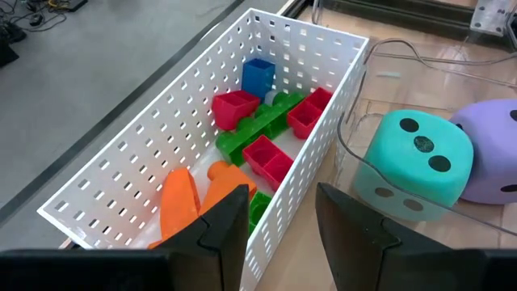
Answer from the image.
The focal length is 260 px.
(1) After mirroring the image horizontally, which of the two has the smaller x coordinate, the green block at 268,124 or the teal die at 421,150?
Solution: the teal die
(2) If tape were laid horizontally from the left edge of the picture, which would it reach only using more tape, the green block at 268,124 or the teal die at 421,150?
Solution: the teal die
